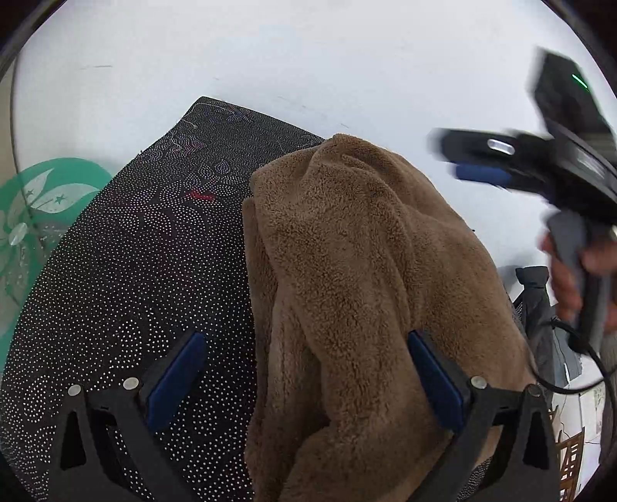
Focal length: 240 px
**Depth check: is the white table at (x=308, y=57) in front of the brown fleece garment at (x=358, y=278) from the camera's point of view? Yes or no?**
no

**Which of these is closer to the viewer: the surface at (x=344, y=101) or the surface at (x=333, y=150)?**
The surface at (x=333, y=150) is nearer.

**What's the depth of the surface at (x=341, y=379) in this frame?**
Depth: 7.6 cm.

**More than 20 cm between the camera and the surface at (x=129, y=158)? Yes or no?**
yes

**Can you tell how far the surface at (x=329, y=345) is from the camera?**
Its depth is about 8.1 cm.

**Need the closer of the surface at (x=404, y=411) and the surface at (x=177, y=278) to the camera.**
The surface at (x=404, y=411) is nearer.

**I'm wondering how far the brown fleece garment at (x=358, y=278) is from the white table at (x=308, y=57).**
It comes to 38.0 cm.

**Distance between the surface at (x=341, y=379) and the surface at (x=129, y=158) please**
Straight line: 57.5 cm.

